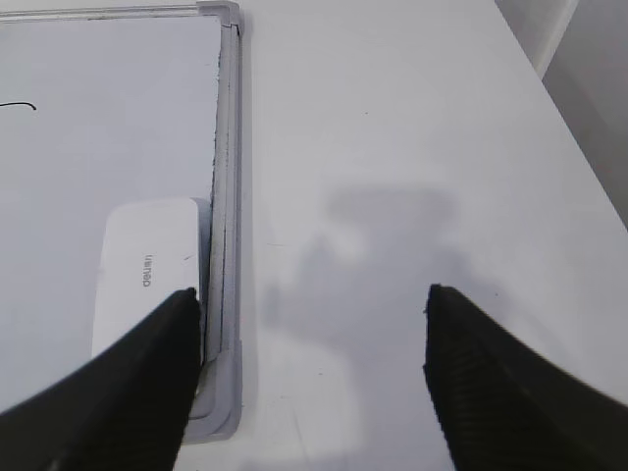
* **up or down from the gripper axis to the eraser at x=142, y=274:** down
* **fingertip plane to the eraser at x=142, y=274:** 15.5 cm
